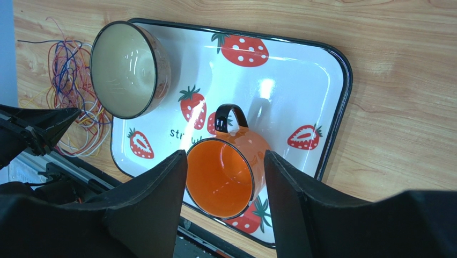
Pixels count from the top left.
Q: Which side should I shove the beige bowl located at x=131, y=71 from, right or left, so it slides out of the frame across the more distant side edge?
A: Left
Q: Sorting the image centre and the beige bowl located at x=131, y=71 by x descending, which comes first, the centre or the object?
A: The centre
